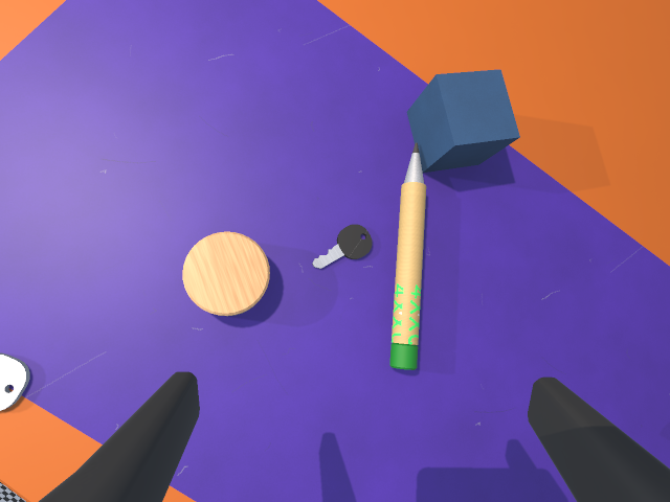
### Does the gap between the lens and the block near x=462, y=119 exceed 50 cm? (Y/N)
N.

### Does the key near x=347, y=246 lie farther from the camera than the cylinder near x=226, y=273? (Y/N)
Y.

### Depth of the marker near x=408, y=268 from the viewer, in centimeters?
24.4 cm.

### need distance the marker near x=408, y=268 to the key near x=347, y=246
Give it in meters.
0.040 m.

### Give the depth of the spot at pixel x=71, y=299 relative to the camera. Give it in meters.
0.216 m.

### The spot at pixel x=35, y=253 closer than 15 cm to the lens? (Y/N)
N.

